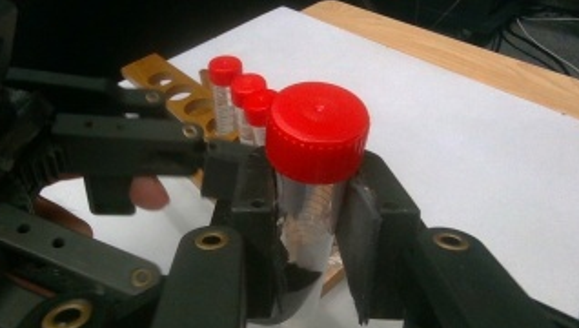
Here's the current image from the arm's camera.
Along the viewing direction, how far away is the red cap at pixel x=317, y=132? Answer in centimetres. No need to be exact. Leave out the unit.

7

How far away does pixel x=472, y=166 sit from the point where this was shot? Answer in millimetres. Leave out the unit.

336

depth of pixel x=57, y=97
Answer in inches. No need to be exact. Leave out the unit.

5

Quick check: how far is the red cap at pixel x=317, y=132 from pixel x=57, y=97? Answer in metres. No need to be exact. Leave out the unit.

0.11

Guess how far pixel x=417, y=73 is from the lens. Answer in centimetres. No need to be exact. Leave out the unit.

44

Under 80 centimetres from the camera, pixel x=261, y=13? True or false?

false

